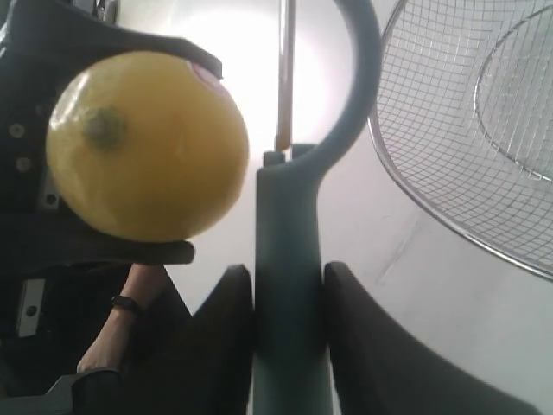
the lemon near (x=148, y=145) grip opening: 5.3 cm
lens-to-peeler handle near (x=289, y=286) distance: 10.4 cm
